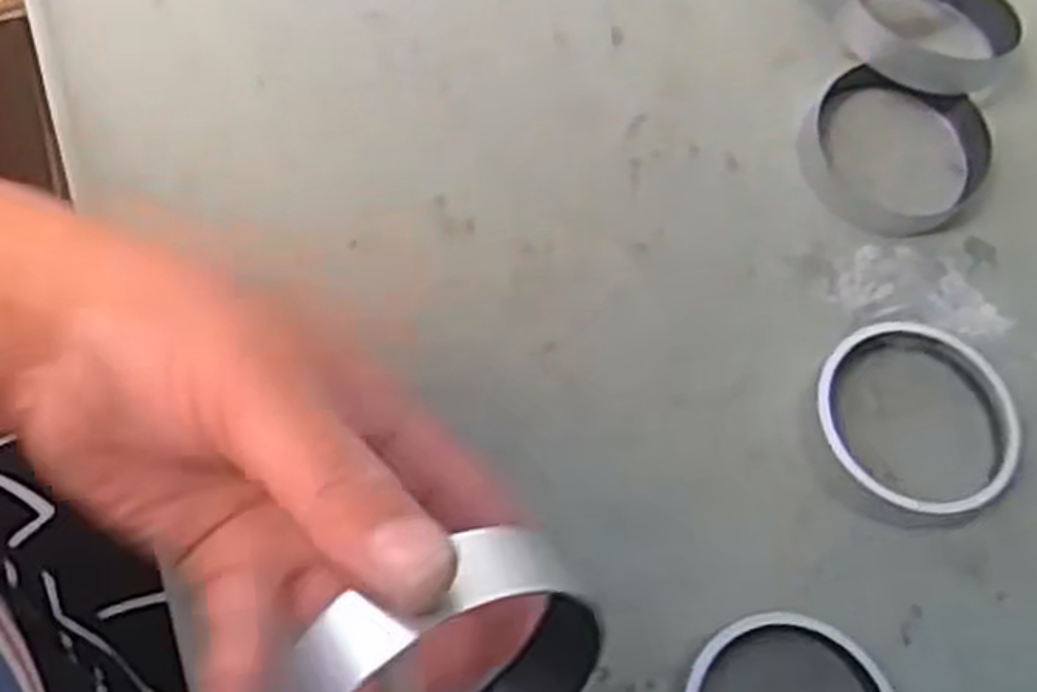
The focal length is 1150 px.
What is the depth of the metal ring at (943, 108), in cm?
44.9
